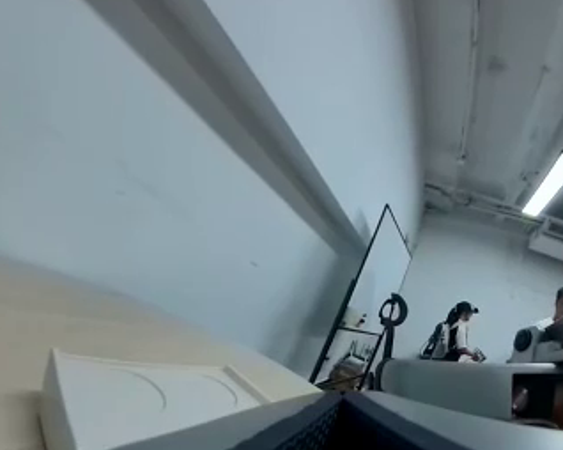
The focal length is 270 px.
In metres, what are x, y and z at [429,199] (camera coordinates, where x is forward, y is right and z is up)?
(3.709, 2.257, 0.443)

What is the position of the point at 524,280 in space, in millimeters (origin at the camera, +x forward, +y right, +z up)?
(2767, 3456, -753)

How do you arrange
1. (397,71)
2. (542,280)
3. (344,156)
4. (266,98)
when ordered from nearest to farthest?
1. (266,98)
2. (344,156)
3. (397,71)
4. (542,280)

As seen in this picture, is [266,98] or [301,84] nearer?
[266,98]

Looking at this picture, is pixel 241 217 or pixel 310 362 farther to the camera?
pixel 310 362

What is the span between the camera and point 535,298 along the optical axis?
259.7 centimetres

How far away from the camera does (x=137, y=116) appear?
27.42 inches

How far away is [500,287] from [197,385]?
4.189 meters

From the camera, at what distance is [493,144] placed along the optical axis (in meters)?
2.352

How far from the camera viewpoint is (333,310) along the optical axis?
2.223 meters

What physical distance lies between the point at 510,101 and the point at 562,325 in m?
2.863

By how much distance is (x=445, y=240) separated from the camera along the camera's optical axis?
3.593 metres

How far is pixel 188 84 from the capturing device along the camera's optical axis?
77.8cm

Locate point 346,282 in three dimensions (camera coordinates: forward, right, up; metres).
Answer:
(2.290, 0.566, -0.514)

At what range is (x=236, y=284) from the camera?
1.194 m

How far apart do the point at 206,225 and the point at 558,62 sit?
2.746 metres

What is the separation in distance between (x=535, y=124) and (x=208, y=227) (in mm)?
2995

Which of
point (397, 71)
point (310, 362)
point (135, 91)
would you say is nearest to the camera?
point (135, 91)

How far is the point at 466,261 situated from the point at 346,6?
12.169 feet

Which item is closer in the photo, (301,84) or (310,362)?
(301,84)

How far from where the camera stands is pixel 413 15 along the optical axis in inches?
61.91

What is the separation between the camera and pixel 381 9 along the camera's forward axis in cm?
121.4

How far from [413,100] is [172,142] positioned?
2.087m
